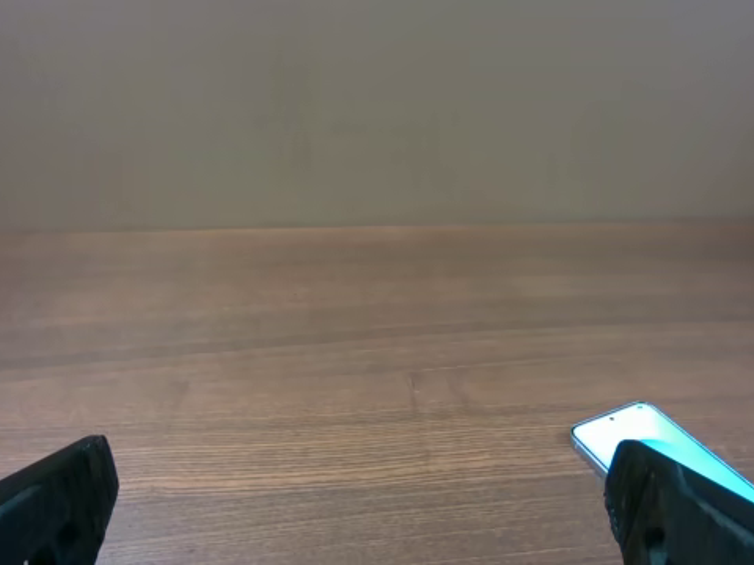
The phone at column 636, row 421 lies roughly 0.301 metres from the fingertips.
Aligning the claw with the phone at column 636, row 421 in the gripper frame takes 0.176 metres right and 0.155 metres down.
